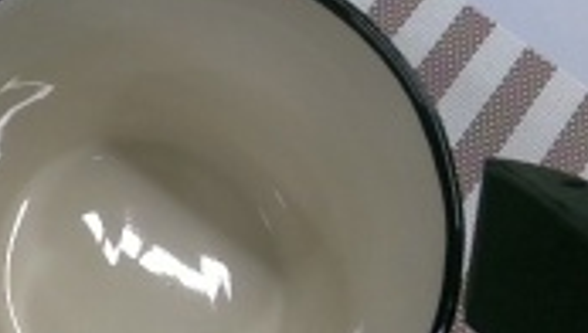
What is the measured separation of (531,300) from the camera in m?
0.089

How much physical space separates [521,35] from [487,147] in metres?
0.041

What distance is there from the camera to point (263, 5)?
0.130 meters

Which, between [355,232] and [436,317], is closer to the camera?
[436,317]

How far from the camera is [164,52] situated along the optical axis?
14.6cm

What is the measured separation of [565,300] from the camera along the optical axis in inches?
3.34

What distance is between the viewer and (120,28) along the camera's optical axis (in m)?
0.136

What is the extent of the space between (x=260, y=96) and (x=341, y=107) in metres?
0.021

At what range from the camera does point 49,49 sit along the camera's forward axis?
132 millimetres

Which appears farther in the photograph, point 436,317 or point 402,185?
point 402,185

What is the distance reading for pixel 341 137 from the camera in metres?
0.143

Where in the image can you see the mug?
(178, 256)

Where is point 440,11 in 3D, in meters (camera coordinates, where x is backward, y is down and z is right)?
(-0.246, -0.049, 0.044)

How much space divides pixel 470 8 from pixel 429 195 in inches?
5.59

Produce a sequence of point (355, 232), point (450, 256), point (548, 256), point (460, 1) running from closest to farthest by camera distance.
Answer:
point (548, 256) < point (450, 256) < point (355, 232) < point (460, 1)

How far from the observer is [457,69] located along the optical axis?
0.241 meters

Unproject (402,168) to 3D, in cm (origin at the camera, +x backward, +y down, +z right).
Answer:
(-12.9, 0.0, 1.7)

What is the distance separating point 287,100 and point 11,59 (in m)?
0.054
